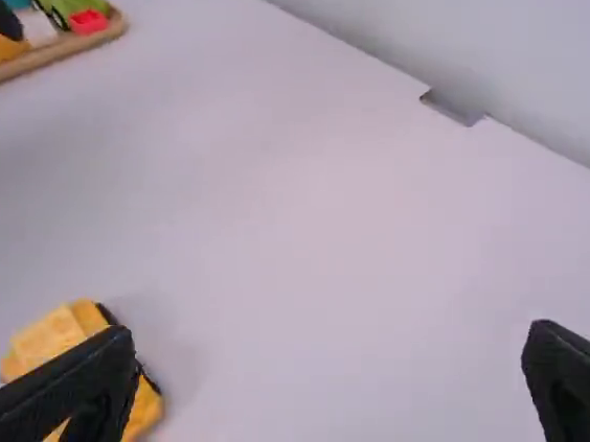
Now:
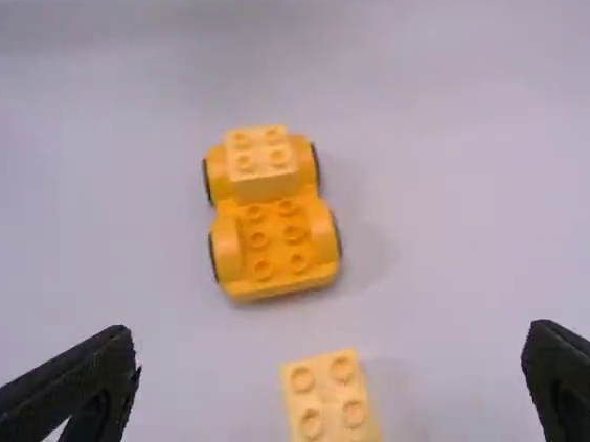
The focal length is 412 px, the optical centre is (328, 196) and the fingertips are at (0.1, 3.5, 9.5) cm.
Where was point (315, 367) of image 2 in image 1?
out of view
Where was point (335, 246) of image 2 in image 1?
[149, 388]
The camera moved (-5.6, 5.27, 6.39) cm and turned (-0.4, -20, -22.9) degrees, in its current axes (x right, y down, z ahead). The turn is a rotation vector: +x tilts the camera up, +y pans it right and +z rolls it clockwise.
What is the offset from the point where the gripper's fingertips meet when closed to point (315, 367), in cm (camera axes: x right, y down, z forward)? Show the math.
Same point in image 1: out of view, so can't triangulate
Depth by eye ≈ 16.2 cm
Right of the camera = (x - centre x) * depth / focal length = (315 - 328) * 16.2 / 412 = -0.5 cm
Down from the camera = (y - centre y) * depth / focal length = (367 - 196) * 16.2 / 412 = 6.7 cm
Offset = (right, down, depth) - fingertips = (-0.5, 6.7, 16.2) - (0.1, 3.5, 9.5) = (-0.6, 3.2, 6.7) cm
If I closed now, would that point be between the fingertips? no
